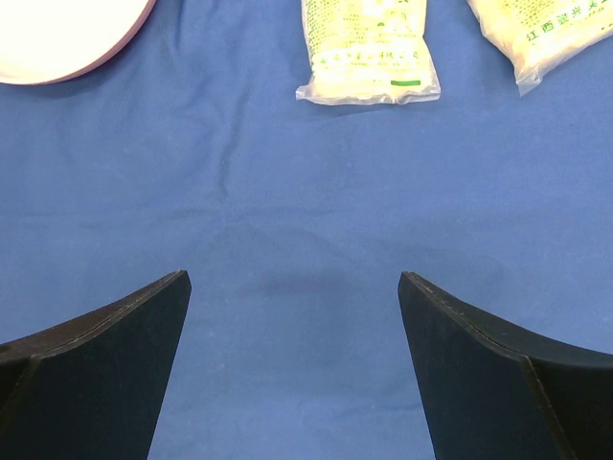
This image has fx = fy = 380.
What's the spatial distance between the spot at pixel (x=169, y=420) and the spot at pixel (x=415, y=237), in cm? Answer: The distance is about 21.6 centimetres.
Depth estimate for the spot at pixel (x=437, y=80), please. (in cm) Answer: I'd say 21.8 centimetres.
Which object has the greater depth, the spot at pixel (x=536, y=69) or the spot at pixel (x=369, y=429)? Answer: The more distant is the spot at pixel (x=369, y=429).
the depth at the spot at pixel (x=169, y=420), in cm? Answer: 26.7 centimetres from the camera.
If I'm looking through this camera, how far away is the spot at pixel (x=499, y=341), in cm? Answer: Roughly 7.9 centimetres.
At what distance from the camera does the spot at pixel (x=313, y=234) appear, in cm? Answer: It's about 25.1 centimetres away.
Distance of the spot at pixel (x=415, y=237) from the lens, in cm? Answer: I'd estimate 24.2 centimetres.
